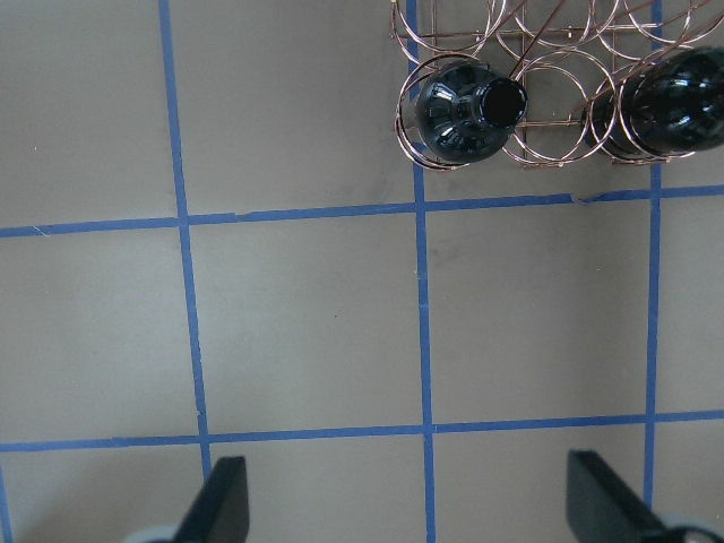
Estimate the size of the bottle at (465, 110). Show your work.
Real size ≈ 6.6 cm
Edge pixels: (437, 154), (493, 70)
Size in pixels = √((493 − 437)² + (154 − 70)²) = 101 px
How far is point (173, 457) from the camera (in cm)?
58.0
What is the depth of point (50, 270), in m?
0.55
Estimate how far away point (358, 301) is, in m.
0.55
